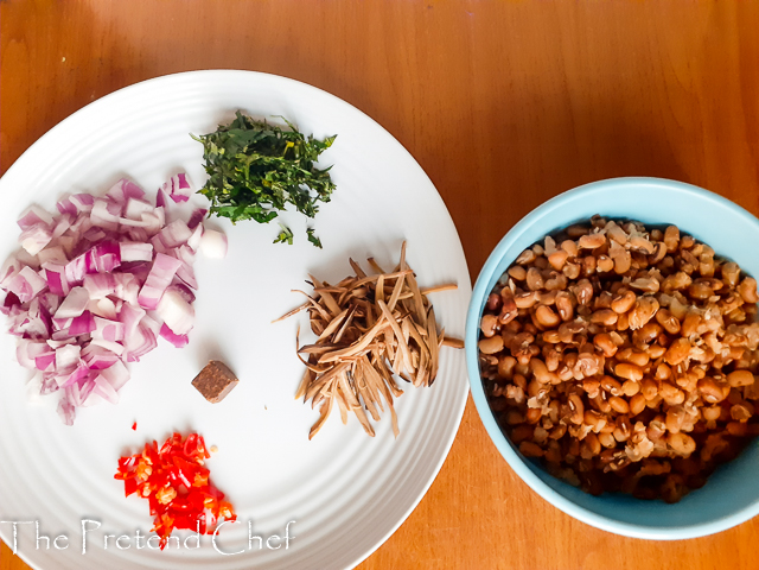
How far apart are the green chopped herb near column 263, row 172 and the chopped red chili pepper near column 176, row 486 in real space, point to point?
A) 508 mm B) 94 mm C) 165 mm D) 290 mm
C
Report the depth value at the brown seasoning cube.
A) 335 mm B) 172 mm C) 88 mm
A
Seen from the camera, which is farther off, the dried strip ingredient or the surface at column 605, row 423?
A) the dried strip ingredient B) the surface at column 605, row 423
A
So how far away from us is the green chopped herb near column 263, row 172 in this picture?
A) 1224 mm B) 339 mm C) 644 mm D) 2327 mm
B
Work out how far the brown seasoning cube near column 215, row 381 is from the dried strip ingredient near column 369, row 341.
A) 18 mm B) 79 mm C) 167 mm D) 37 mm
B
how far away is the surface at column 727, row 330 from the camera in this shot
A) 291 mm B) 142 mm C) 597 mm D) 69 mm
A
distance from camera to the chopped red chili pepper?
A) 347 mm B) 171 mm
A
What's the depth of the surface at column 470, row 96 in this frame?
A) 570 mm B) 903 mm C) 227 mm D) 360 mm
D
